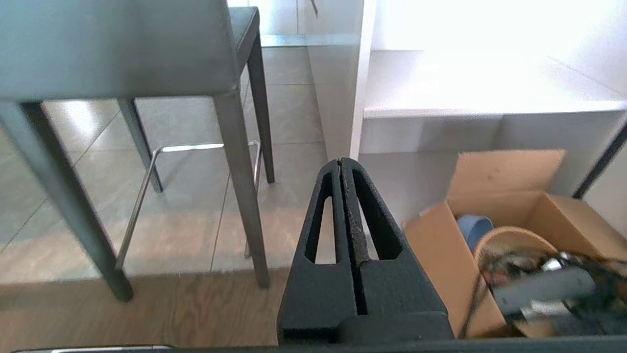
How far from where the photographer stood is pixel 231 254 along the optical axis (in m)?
0.891

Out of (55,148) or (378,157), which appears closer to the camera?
(55,148)

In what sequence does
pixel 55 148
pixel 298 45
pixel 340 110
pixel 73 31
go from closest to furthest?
pixel 73 31 < pixel 55 148 < pixel 340 110 < pixel 298 45

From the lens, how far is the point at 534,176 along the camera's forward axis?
28.46 inches

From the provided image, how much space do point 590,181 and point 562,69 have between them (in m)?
0.274

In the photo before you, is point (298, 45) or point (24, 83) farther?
point (298, 45)

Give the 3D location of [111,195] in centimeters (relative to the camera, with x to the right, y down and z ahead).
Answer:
(-70.0, 5.4, 107.2)

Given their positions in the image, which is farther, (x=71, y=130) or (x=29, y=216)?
(x=71, y=130)

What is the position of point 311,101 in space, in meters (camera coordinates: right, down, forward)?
(-0.021, -0.400, 1.615)

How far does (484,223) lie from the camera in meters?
0.741

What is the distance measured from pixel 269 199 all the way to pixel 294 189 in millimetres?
96

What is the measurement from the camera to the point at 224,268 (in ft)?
2.800

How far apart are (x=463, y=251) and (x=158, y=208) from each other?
900 mm

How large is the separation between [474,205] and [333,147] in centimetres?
40.0

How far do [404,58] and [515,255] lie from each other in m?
0.514

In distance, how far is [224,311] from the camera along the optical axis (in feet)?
2.507

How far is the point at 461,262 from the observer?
62.2 centimetres

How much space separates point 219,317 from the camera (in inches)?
29.58

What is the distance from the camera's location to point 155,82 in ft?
1.495

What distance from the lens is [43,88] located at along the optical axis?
445 mm

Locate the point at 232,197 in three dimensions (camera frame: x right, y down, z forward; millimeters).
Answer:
(-283, 60, 1070)

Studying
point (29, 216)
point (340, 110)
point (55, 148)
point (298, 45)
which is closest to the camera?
point (55, 148)

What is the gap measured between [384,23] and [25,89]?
735 millimetres
